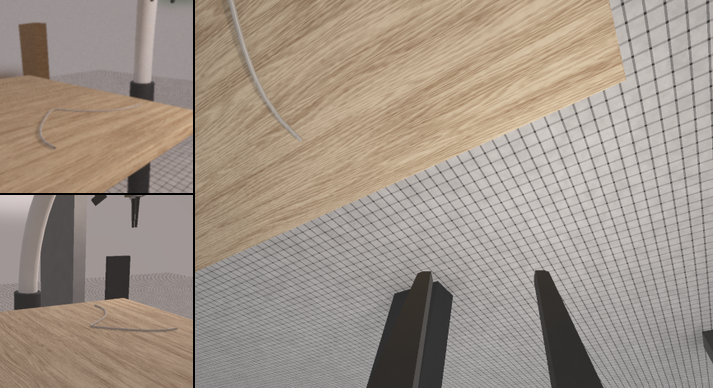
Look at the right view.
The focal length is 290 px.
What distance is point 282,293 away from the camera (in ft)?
6.682

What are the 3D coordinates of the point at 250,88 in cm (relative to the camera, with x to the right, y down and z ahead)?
(-21.9, -11.6, 34.2)

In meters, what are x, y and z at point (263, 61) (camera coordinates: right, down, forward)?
(-0.194, -0.136, 0.322)

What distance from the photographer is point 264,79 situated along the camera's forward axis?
33.4 centimetres

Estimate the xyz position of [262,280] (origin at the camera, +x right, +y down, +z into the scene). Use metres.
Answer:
(-1.186, 0.538, 1.955)

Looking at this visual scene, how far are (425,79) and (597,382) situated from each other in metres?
0.297

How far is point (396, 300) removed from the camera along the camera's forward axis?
185.5 centimetres

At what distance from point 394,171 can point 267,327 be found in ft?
8.617

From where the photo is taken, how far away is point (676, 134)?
1.024m

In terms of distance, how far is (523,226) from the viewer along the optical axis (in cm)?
141.4

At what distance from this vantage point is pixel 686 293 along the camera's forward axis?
1626 millimetres

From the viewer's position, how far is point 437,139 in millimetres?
355

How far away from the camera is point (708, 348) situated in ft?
6.092

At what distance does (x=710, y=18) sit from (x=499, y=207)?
38.51 inches

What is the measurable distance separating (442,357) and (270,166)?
58.10 inches

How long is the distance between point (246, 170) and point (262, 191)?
35mm

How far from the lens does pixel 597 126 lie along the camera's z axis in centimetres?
104.5
